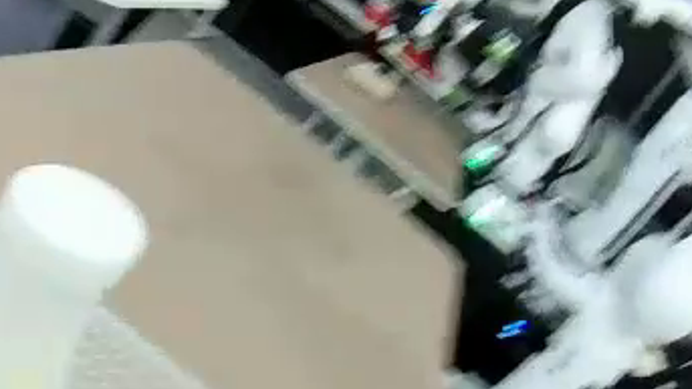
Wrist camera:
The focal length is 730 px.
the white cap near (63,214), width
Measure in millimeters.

53 millimeters

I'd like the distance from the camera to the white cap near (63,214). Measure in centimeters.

24.7 centimeters

